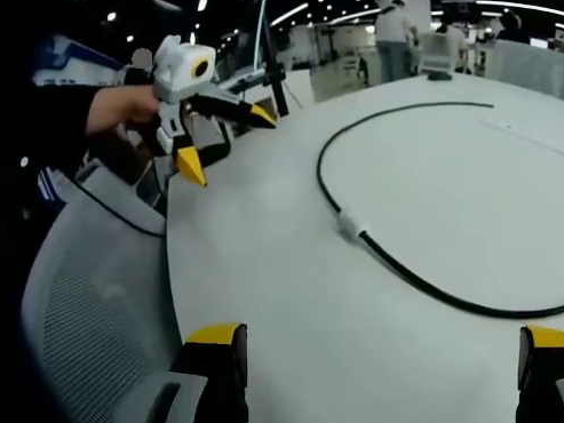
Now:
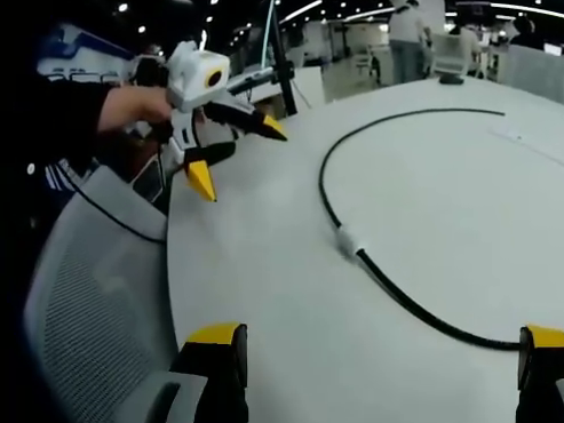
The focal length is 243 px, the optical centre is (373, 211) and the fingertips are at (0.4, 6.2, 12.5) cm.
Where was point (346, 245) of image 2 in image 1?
[348, 227]
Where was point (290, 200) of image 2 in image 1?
[287, 194]
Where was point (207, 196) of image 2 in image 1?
[197, 180]
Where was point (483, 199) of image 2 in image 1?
[477, 183]
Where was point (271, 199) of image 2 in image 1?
[268, 195]
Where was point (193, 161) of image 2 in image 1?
[182, 147]
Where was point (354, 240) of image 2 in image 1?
[355, 223]
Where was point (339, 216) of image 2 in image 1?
[339, 203]
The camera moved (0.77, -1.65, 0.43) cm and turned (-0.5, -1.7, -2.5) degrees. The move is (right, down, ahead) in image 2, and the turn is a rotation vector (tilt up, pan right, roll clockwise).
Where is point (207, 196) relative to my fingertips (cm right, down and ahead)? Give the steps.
Same point in image 1: (197, 180)
Lens distortion: too large to triangulate
Depth ≈ 21.3 cm
Right of the camera ≈ -17.5 cm
Down from the camera ≈ -1.6 cm
Offset = (right, down, depth) - fingertips = (-17.5, -1.6, 21.3) - (0.4, 6.2, 12.5) = (-17.9, -7.8, 8.8) cm
Would the fingertips close on that exact spot? no
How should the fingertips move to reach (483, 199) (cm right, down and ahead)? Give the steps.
Same point in image 1: (477, 183)
Lens distortion: small
With the camera's turn undone = (477, 183) rotated by (0.5, 1.7, 2.5) degrees = (487, 185)
Parallax in y = 185 - 199 = -14 px
Pixels from centre = 185 - 211 = -26 px
Depth = (focal length · move down - pixels from centre · move ahead) / parallax = (243 · (-1.65) - (-26) · 0.43) / (-14) = (-400.95 - (-11.18)) / (-14) = -389.77 / (-14) = 27.8 cm
Right of the camera ≈ 13.6 cm
Down from the camera ≈ -1.5 cm
Offset = (right, down, depth) - fingertips = (13.6, -1.5, 27.8) - (0.4, 6.2, 12.5) = (13.2, -7.7, 15.3) cm
Would the fingertips close on that exact spot? no
